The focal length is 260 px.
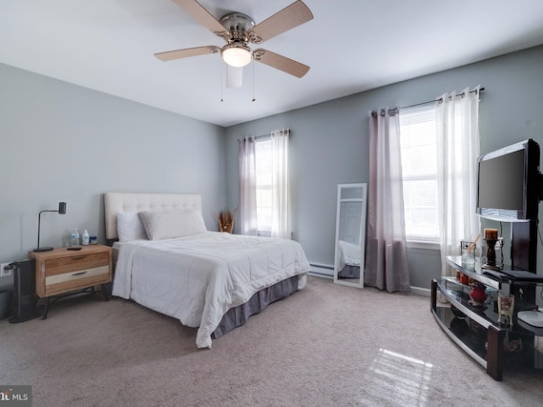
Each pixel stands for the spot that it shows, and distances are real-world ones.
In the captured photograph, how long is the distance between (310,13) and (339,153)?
2340 millimetres

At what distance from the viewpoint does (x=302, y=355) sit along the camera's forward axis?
1908 mm

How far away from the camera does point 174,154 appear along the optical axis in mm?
4232

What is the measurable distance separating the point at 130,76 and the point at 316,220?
3107 mm

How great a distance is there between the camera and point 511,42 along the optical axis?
2.43m

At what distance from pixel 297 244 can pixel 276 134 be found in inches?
79.6

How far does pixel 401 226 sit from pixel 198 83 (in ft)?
10.1

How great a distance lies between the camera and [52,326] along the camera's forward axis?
2365mm

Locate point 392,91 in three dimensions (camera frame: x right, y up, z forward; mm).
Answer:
(1561, 1436, 3308)

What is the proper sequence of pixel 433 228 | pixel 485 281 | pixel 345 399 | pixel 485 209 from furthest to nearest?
1. pixel 433 228
2. pixel 485 209
3. pixel 485 281
4. pixel 345 399

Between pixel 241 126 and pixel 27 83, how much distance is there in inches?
117

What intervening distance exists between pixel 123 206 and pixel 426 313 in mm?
3829

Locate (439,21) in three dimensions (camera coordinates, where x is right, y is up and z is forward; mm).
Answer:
(1391, 1508, 2129)

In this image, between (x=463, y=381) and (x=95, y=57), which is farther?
(x=95, y=57)

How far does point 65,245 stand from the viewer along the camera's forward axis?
3.08 m

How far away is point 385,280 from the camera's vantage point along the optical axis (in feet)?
10.7

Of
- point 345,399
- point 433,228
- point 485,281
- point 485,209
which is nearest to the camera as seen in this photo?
point 345,399

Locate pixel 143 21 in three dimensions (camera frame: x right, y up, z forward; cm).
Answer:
(-105, 150, 211)

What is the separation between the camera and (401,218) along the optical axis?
320 centimetres

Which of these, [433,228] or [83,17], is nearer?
[83,17]

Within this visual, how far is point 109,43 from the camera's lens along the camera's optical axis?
2.37 m

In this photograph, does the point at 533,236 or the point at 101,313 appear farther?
the point at 101,313

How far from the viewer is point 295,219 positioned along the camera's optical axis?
4.23 m
